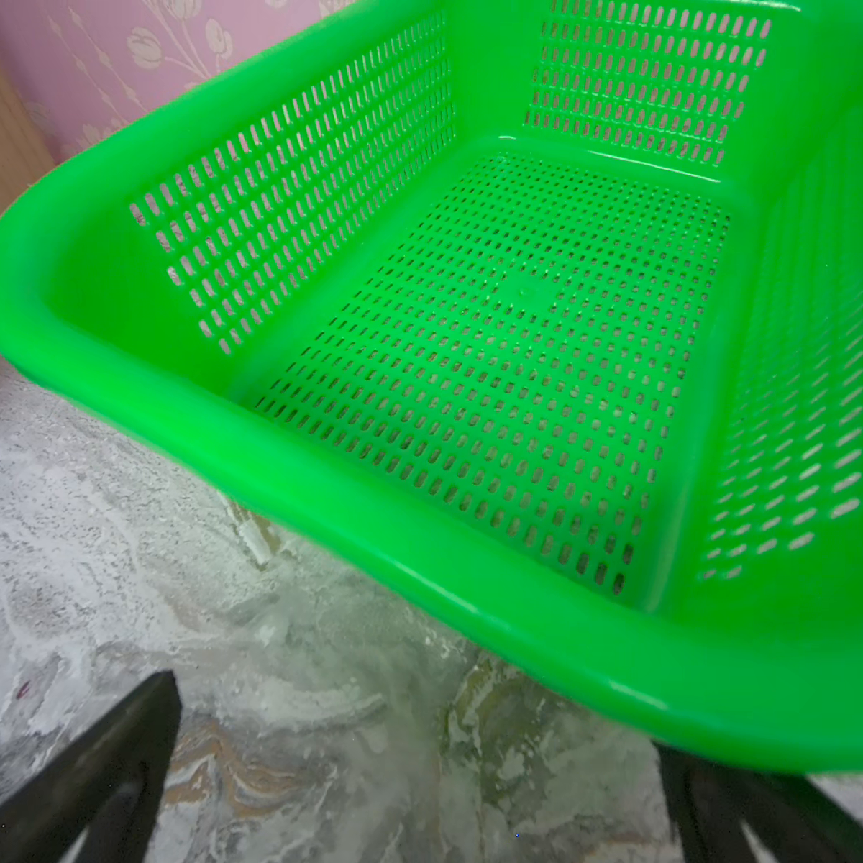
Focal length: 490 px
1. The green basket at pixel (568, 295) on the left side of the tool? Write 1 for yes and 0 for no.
0
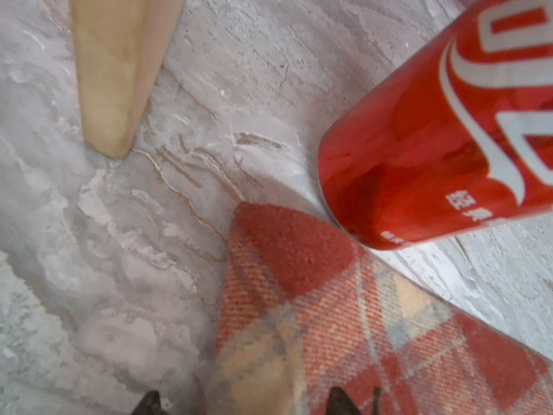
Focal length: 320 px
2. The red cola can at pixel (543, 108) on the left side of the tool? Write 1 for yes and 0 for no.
0
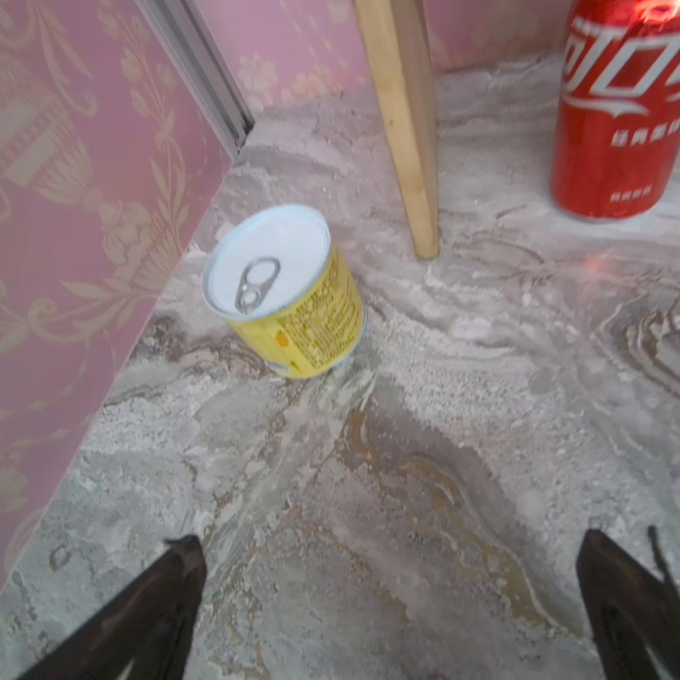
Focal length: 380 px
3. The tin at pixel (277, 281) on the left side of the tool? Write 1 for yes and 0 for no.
1
